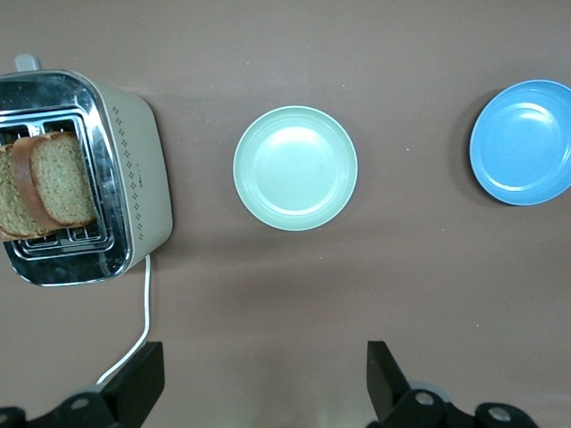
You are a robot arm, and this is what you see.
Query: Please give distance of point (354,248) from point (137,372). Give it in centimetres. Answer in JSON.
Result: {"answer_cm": 50.9}
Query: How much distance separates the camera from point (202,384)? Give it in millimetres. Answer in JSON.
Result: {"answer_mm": 652}
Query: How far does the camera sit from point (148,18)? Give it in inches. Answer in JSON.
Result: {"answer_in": 20.9}
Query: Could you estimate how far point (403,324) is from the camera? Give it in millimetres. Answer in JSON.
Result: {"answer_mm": 632}
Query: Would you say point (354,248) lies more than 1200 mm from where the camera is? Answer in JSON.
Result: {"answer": false}
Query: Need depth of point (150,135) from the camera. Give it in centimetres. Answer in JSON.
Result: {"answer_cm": 51.4}
